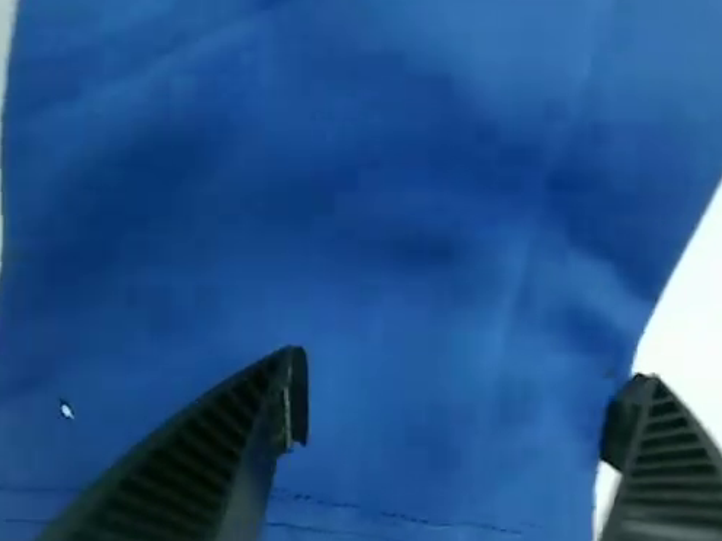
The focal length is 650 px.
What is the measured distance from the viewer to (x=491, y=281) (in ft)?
0.544

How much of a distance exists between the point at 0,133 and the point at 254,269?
0.218 feet

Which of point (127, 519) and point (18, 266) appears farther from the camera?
point (18, 266)

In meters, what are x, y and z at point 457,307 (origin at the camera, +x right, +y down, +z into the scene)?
(0.025, 0.010, 0.168)

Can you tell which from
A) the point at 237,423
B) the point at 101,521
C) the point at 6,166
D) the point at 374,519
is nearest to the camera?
the point at 101,521

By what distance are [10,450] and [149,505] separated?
4.16 inches

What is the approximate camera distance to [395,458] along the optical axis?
0.598 ft

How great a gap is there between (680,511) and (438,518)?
113 millimetres

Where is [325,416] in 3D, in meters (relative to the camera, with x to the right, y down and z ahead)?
(-0.010, 0.040, 0.177)

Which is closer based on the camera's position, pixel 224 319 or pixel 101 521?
pixel 101 521

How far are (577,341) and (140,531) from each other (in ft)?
0.403

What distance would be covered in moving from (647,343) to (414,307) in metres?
0.063

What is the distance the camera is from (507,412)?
0.580 ft

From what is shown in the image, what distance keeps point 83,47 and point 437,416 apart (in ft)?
0.408

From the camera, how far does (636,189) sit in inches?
6.20

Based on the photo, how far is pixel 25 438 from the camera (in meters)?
0.171

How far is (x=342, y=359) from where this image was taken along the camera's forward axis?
0.172m

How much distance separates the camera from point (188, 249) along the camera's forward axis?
0.531 ft

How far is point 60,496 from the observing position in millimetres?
174

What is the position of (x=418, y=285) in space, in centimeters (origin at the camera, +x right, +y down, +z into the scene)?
(1.5, 0.4, 16.6)

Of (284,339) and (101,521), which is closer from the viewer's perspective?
(101,521)

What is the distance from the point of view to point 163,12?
5.56 inches

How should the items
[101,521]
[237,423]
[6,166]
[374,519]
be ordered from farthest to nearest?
[374,519] > [6,166] > [237,423] > [101,521]
